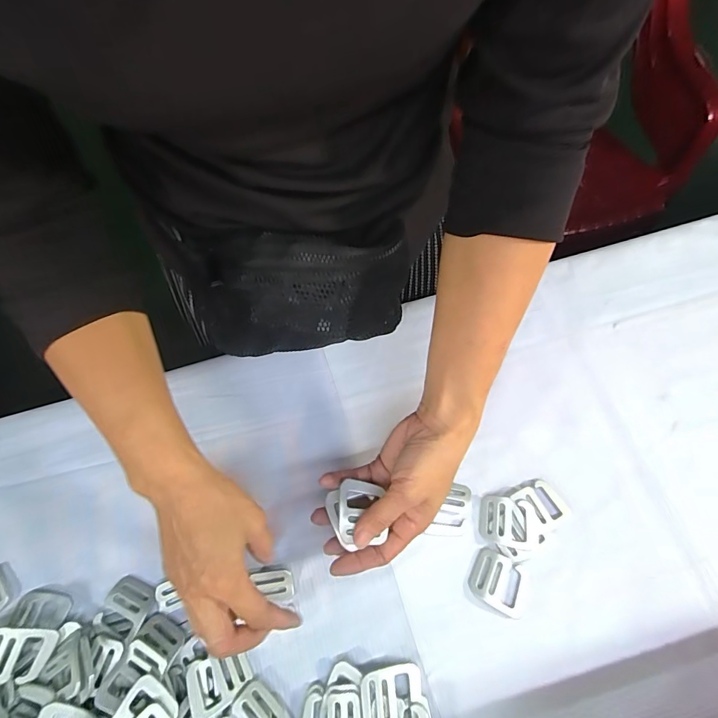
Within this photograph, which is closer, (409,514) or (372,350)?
(409,514)

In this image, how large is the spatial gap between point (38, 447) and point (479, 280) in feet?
1.45

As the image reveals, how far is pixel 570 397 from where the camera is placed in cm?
40.8

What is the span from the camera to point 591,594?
13.52 inches

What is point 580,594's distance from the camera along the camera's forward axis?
1.127 ft

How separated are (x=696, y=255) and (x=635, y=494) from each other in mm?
292

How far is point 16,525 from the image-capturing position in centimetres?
38.6

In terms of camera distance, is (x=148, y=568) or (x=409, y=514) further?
(x=148, y=568)

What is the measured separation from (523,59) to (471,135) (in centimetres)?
6.9

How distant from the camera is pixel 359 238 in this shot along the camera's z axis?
0.34 m

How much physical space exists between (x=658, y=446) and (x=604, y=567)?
125mm

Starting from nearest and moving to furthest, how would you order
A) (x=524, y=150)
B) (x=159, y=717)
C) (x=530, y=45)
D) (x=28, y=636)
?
(x=530, y=45) < (x=524, y=150) < (x=159, y=717) < (x=28, y=636)

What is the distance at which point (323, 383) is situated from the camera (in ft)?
1.38

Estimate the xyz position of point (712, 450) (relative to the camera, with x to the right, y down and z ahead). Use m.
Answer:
(0.326, 0.084, 0.385)

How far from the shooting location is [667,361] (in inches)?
16.57

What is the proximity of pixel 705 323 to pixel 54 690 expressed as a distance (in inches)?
26.55

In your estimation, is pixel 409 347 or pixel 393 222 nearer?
pixel 393 222

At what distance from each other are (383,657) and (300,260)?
0.32 metres

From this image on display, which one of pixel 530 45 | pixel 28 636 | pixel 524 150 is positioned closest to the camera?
pixel 530 45

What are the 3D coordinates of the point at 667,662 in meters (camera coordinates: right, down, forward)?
(0.240, 0.236, 0.325)

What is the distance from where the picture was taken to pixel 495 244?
0.27 meters

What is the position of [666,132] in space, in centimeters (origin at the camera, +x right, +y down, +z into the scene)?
(61.0, -45.0, 82.9)

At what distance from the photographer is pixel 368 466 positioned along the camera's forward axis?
347 mm
